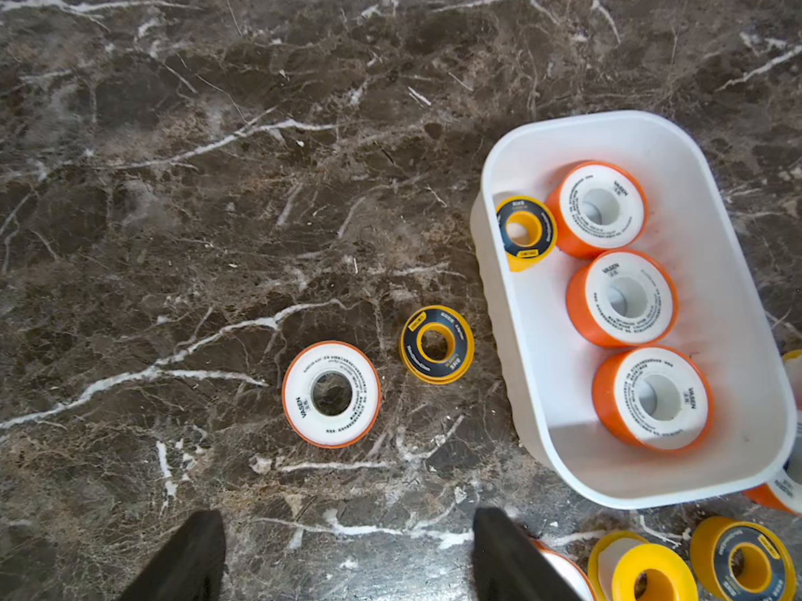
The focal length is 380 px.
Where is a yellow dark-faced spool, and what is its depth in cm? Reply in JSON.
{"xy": [761, 589], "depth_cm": 26.0}
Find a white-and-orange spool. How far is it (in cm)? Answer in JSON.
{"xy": [598, 200], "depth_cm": 31.3}
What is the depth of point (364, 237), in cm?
32.8
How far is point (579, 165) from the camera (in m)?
0.311
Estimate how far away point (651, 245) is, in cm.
31.4
